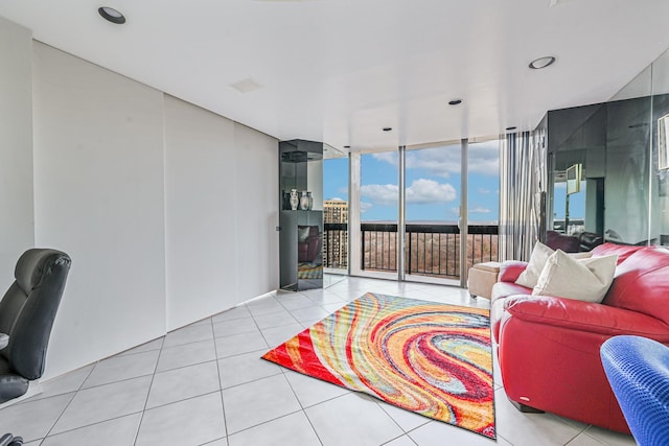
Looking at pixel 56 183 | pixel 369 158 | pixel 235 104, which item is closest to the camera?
pixel 56 183

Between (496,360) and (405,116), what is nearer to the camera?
(496,360)

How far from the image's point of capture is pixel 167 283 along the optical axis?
9.05 feet

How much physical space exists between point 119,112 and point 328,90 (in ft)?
5.86

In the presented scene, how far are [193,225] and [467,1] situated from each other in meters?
2.97

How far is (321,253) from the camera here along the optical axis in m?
4.45

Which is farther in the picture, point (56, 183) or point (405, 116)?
point (405, 116)

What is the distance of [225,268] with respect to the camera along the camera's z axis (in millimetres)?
3406

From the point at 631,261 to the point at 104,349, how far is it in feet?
12.4

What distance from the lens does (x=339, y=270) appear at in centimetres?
542

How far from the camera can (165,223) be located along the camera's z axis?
273 cm

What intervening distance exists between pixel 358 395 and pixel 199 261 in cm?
220

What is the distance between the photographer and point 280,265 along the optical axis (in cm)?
439

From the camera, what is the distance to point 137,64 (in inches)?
84.7

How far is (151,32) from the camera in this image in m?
1.78

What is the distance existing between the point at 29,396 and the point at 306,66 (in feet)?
9.57

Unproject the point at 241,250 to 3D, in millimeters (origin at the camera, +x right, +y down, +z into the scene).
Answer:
(-1221, 359, 3684)

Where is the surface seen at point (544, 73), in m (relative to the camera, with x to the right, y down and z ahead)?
(1.71, -1.22, 2.28)

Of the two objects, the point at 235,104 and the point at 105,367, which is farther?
the point at 235,104

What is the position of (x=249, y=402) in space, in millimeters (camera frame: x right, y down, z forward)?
(-526, 1110, 1724)

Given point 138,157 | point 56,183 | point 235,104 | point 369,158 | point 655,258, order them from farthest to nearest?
point 369,158 → point 235,104 → point 138,157 → point 56,183 → point 655,258

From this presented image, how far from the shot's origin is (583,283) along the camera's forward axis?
5.43ft

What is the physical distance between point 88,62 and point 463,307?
14.1 feet
